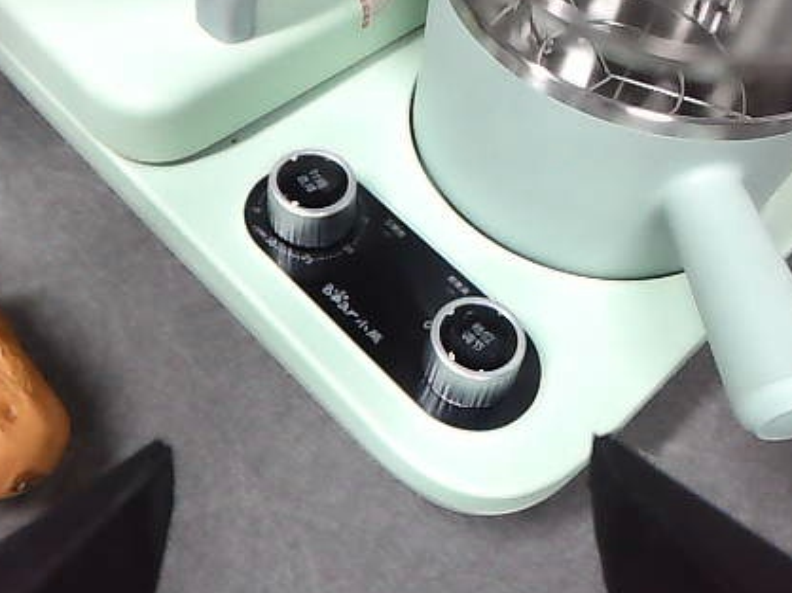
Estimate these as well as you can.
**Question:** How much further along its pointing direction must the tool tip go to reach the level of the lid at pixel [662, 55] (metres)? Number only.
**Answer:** 0.163

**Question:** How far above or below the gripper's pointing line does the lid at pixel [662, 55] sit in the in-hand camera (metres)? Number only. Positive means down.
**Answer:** -0.036

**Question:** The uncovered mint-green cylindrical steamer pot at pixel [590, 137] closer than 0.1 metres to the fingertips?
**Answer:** no

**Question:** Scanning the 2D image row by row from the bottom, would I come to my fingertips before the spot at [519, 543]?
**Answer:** no

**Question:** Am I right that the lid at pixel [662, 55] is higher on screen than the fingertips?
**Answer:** yes

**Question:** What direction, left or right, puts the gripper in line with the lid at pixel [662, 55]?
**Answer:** right

